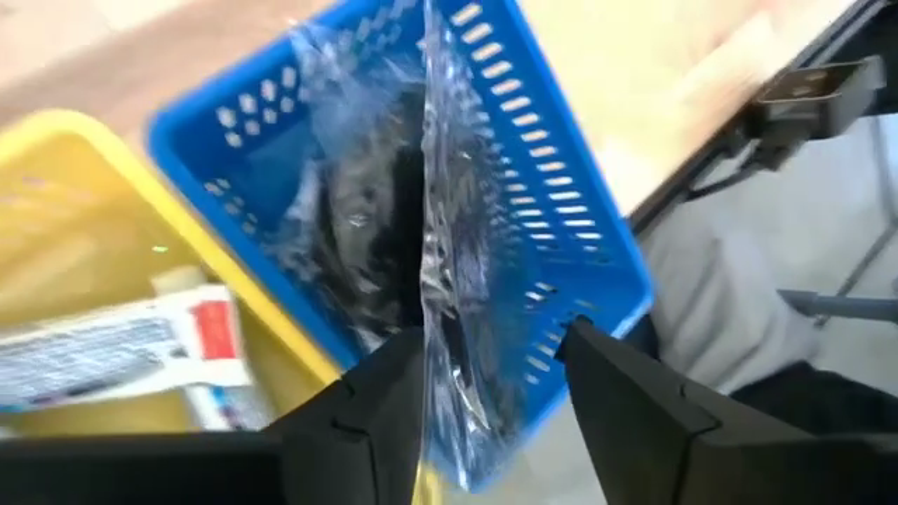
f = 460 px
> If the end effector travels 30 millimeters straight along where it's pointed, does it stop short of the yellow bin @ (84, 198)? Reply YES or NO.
YES.
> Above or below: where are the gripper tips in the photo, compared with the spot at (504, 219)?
Below.
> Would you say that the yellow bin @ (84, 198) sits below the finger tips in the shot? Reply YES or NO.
NO.
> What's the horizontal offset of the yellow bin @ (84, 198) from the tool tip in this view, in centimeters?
12.8 left
